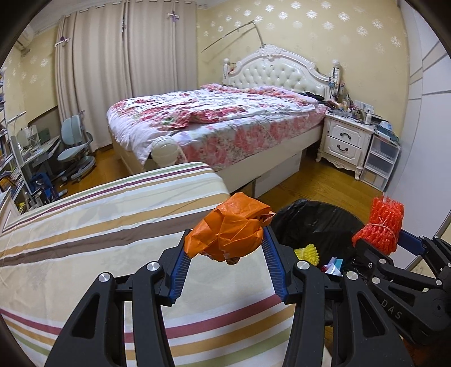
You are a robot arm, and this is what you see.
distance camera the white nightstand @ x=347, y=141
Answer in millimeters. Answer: 1348
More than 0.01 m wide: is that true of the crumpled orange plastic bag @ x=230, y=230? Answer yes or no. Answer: yes
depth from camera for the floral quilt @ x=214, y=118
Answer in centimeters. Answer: 70.9
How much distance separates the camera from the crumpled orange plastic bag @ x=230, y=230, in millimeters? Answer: 93
